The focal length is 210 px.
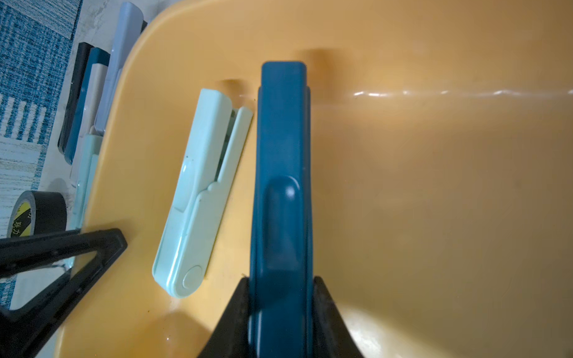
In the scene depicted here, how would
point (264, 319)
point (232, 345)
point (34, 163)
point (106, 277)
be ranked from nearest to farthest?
point (232, 345), point (264, 319), point (106, 277), point (34, 163)

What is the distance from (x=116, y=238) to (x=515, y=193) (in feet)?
0.751

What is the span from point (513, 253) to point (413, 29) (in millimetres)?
106

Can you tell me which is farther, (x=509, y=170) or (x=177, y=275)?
(x=177, y=275)

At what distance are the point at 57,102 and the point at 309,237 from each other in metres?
0.611

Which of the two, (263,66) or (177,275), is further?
(177,275)

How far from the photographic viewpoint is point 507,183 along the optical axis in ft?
0.334

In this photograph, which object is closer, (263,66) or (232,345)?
(232,345)

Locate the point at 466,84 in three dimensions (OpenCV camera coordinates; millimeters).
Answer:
(92, -45, 109)

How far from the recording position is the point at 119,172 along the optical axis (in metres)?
0.142

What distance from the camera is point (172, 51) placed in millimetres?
138

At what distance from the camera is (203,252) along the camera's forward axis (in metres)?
0.163

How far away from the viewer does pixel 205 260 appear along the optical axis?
0.548ft

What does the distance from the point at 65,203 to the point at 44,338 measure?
0.288m

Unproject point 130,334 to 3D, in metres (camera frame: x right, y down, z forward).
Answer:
(-0.117, 0.108, 0.154)

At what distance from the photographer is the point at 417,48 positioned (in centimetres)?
10.4

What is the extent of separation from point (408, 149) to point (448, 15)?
57 millimetres

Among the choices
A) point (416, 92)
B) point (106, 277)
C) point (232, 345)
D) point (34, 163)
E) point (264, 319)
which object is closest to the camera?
point (232, 345)

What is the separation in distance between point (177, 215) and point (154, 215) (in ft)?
0.089

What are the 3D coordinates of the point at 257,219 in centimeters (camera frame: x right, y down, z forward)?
(-1.3, 1.7, 9.3)

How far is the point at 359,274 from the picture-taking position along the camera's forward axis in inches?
5.00

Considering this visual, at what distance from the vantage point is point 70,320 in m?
0.126

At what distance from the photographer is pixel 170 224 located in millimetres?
152
